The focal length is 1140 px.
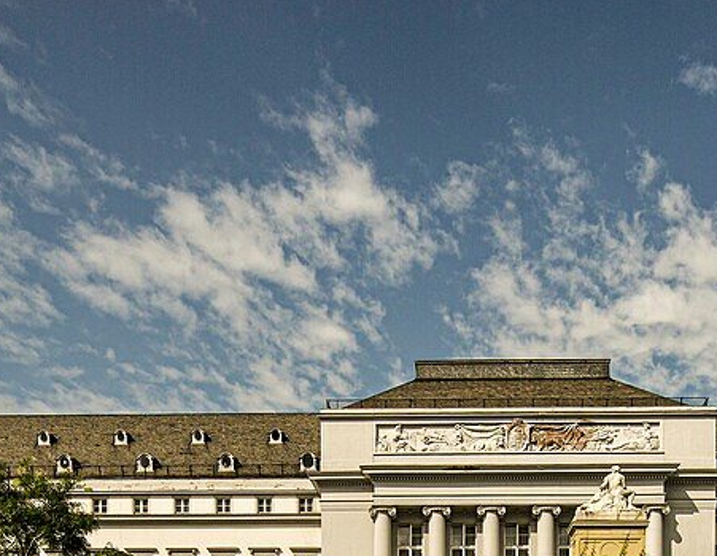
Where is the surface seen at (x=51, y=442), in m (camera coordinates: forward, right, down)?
(78.26, -20.83, 11.34)

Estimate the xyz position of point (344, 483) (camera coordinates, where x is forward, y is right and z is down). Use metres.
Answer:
(68.00, -0.84, 12.46)

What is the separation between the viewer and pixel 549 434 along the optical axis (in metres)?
66.9

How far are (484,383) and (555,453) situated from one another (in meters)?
7.69

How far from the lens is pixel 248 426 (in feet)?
261

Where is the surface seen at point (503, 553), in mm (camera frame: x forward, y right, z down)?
(66767, 8673, 16550)

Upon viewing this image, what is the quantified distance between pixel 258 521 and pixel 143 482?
26.3 ft

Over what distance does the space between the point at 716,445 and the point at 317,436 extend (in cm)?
2681

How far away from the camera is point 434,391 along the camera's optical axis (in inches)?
2817

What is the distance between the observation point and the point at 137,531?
73991 millimetres

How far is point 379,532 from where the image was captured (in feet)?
217

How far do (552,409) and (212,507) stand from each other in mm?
23387

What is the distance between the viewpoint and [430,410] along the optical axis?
6784cm

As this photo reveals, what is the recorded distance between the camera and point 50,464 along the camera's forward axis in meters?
76.2

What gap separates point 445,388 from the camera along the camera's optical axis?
235 ft

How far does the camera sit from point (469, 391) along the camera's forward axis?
71110mm
